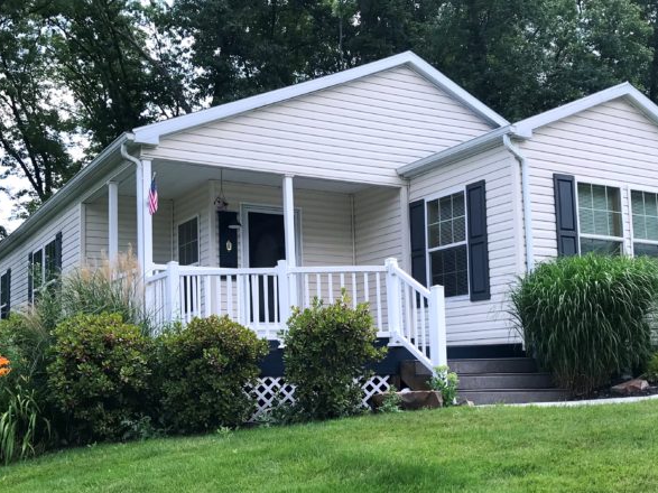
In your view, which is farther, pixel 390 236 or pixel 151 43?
pixel 151 43

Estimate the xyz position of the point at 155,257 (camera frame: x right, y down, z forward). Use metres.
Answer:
(-2.59, 0.16, 12.29)

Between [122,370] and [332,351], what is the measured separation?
180 cm

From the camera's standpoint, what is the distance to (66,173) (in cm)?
2752

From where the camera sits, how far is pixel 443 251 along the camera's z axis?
419 inches

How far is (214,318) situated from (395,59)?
590cm

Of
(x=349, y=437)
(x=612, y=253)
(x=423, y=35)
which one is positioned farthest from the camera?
(x=423, y=35)

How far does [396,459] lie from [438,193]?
6.03 metres

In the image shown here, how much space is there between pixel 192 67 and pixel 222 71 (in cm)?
195

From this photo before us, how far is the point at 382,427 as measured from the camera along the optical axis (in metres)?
6.42

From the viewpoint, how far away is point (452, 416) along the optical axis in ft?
22.0

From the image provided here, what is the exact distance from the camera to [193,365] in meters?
7.05

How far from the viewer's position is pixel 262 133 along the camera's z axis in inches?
415

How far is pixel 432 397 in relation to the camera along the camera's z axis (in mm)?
7498

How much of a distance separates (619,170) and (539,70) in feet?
40.1

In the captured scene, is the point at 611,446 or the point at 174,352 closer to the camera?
the point at 611,446

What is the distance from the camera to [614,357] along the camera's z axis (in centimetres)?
801

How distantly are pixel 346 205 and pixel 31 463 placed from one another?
22.4 ft

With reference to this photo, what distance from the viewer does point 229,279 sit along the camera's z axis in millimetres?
8123

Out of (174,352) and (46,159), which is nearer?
(174,352)

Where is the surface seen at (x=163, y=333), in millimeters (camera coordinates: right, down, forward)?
(-1555, 814, 7725)

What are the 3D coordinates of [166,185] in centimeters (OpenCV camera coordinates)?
(-225, -85, 1143)

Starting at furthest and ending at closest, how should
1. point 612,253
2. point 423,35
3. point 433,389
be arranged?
point 423,35 → point 612,253 → point 433,389
